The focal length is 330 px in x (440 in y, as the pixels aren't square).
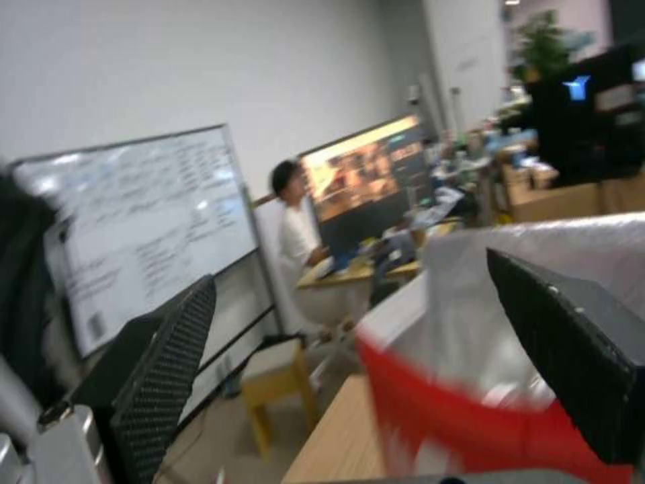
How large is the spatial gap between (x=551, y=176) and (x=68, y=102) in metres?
2.662

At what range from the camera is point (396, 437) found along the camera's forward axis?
22.8cm

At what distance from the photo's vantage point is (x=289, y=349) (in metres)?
2.014

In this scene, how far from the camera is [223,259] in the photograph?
2.662 meters

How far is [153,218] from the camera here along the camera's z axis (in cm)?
220.7

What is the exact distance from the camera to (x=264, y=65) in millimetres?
3296

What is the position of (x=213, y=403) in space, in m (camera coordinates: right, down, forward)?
(-0.868, 0.975, 2.655)

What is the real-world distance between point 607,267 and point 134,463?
0.373m

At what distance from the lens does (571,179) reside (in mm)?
1358

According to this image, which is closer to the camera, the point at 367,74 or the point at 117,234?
the point at 117,234

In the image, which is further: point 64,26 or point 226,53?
point 226,53

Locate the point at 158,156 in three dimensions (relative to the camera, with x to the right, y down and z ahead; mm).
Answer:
(-1125, -456, 2268)

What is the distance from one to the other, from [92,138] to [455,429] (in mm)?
2476

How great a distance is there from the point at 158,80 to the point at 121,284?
1.185 meters

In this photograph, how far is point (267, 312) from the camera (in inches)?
122.88

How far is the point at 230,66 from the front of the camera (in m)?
2.965

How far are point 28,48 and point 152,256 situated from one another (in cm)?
110.2

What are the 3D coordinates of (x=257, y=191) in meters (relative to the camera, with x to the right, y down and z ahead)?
(-0.592, -0.365, 3.076)

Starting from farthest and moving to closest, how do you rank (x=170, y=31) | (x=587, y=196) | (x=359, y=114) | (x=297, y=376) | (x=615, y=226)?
1. (x=359, y=114)
2. (x=170, y=31)
3. (x=297, y=376)
4. (x=587, y=196)
5. (x=615, y=226)

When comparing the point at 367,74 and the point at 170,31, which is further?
the point at 367,74

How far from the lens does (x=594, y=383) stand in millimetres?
74

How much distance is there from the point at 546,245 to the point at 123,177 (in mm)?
2310

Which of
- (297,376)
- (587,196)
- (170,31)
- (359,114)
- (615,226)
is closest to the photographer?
(615,226)
